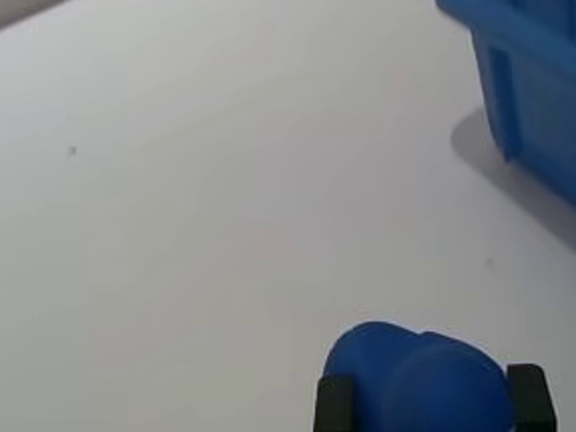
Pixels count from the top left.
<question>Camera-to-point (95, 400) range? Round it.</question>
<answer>around 0.26 meters</answer>
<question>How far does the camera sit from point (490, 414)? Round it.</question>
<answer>around 0.16 meters</answer>
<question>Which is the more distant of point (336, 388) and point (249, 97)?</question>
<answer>point (249, 97)</answer>
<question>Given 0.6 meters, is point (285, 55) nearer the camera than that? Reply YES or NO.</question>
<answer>YES</answer>
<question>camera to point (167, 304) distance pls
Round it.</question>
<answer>around 0.28 meters</answer>
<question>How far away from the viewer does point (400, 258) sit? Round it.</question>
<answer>around 0.26 meters</answer>
